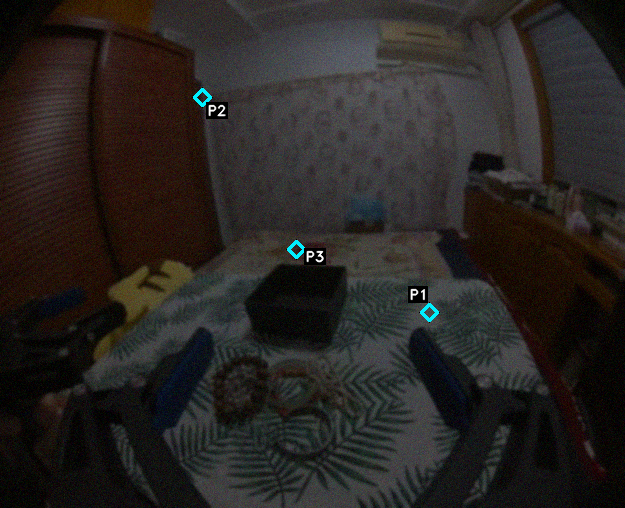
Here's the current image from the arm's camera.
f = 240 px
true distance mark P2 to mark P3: 2.01 m
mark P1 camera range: 0.35 m
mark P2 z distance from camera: 1.88 m
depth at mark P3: 1.42 m
